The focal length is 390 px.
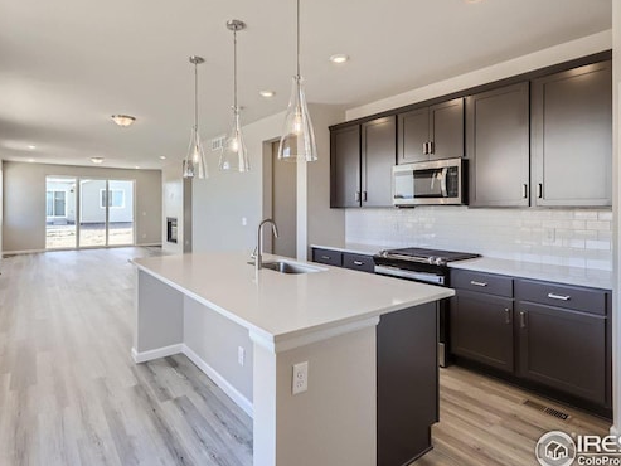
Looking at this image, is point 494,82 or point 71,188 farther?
point 71,188

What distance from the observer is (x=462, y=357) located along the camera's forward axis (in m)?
3.28

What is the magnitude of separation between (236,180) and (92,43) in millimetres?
3281

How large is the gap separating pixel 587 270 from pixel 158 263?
322cm

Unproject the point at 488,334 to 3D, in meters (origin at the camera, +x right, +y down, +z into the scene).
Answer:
(1.35, 0.77, 3.08)

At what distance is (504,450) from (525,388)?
896mm

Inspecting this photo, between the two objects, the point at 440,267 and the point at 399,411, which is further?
the point at 440,267

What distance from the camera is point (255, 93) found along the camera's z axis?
4206mm

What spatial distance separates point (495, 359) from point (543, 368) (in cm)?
32

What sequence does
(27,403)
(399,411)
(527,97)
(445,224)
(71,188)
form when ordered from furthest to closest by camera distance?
(71,188), (445,224), (527,97), (27,403), (399,411)

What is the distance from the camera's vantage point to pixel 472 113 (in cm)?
340

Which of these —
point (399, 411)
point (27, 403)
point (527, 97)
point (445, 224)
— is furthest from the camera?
point (445, 224)

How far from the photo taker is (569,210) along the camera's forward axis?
317 cm

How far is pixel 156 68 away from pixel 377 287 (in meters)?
2.82

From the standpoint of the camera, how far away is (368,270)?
4.04 meters

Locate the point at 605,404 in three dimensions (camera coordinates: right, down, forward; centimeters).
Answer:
(181, 106, 253)

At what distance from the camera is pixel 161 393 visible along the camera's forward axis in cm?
273

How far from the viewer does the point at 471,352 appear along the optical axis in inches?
126

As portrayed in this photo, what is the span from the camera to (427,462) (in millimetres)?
2083

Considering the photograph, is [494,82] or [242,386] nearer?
[242,386]

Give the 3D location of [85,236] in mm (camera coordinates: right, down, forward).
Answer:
(-6855, 91, 11388)

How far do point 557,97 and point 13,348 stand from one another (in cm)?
503

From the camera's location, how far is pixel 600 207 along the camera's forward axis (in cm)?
274
